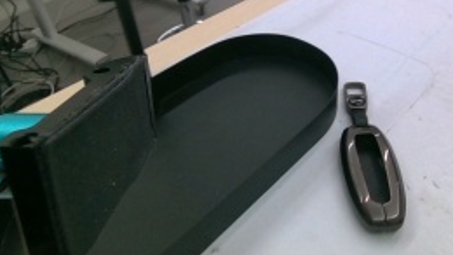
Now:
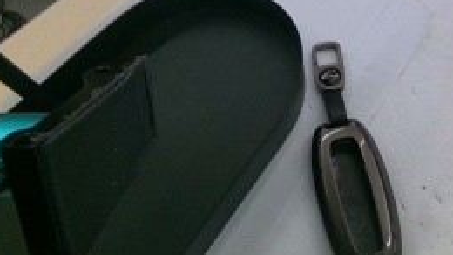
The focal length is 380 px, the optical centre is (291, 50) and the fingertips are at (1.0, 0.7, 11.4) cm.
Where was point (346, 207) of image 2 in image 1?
[364, 175]
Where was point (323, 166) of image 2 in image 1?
[349, 149]
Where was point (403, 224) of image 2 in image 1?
[407, 197]
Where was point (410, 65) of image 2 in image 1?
[417, 102]
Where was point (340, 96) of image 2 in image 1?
[364, 113]
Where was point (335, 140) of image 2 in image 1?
[358, 135]
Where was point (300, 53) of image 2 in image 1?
[335, 82]
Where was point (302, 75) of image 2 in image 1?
[334, 99]
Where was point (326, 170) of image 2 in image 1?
[351, 151]
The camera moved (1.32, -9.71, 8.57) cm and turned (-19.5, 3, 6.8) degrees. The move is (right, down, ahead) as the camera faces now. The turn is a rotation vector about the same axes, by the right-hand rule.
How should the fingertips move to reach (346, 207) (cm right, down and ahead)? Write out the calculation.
Match in image 1: (364, 175)
Lens distortion: small
Without the rotation = (364, 175) rotated by (19.5, -3, -6.8) degrees = (347, 33)
Disparity in y = 33 - 207 = -174 px
Pixels from centre = 33 - 50 = -17 px
Depth = (focal length * move down - pixels from centre * move ahead) / disparity = (380 * (-9.71) - (-17) * 8.57) / (-174) = (-3689.8 - (-145.69)) / (-174) = -3544.11 / (-174) = 20.4 cm
Right of the camera = (x - centre x) * depth / focal length = (346 - 291) * 20.4 / 380 = 3.0 cm
Down from the camera = (y - centre y) * depth / focal length = (207 - 50) * 20.4 / 380 = 8.4 cm
Offset = (right, down, depth) - fingertips = (3.0, 8.4, 20.4) - (1.0, 0.7, 11.4) = (2.0, 7.7, 9.0) cm
Between the fingers? no
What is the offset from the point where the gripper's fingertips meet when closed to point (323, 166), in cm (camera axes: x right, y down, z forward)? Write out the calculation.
Match in image 1: (349, 149)
Lens distortion: small
Without the rotation = (349, 149) rotated by (19.5, -3, -6.8) degrees = (331, 11)
Disparity in y = 11 - 166 = -155 px
Pixels from centre = 11 - 50 = -39 px
Depth = (focal length * move down - pixels from centre * move ahead) / disparity = (380 * (-9.71) - (-39) * 8.57) / (-155) = (-3689.8 - (-334.23)) / (-155) = -3355.57 / (-155) = 21.6 cm
Right of the camera = (x - centre x) * depth / focal length = (323 - 291) * 21.6 / 380 = 1.8 cm
Down from the camera = (y - centre y) * depth / focal length = (166 - 50) * 21.6 / 380 = 6.6 cm
Offset = (right, down, depth) - fingertips = (1.8, 6.6, 21.6) - (1.0, 0.7, 11.4) = (0.8, 5.9, 10.2) cm
Between the fingers? no
